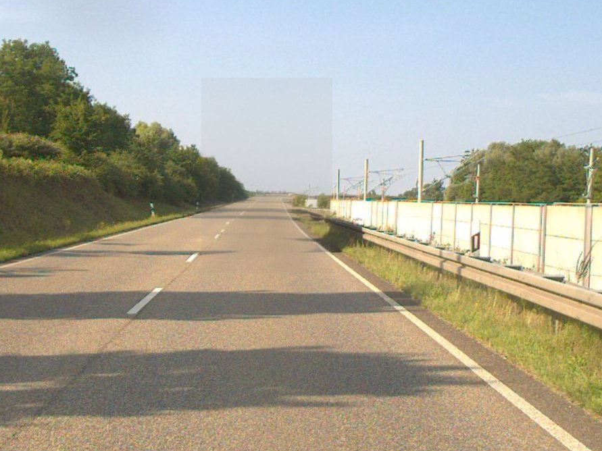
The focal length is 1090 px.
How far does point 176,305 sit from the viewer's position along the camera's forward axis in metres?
15.6

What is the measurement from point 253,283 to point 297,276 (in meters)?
2.14

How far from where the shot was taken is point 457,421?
773 cm

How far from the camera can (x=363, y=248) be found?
1185 inches

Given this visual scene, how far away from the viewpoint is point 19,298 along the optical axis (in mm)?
16315

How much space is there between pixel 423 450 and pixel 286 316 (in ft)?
25.2

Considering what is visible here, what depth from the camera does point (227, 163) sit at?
1183 inches

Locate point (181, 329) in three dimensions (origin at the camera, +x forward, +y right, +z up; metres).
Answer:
(12.86, -1.40, -1.16)

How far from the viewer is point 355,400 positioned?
27.9ft

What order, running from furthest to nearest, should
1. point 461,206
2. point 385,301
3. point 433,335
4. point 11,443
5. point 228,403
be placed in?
point 461,206
point 385,301
point 433,335
point 228,403
point 11,443

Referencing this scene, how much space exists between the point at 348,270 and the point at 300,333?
37.8 ft

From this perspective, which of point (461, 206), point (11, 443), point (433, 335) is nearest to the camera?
point (11, 443)

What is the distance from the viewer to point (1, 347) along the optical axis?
11078 millimetres

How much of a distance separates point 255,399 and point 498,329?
14.5ft

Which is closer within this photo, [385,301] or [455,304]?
[455,304]

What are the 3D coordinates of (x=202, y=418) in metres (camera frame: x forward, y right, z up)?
(7.70, -0.69, -1.29)

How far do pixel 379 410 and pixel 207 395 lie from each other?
1407 millimetres

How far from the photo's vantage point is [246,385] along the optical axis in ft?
29.7

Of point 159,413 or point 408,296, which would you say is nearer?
point 159,413

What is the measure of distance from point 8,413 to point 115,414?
2.44ft

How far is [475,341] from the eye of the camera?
12051mm

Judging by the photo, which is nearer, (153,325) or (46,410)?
(46,410)

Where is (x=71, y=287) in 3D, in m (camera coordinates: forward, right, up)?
(18.38, -3.86, -0.99)
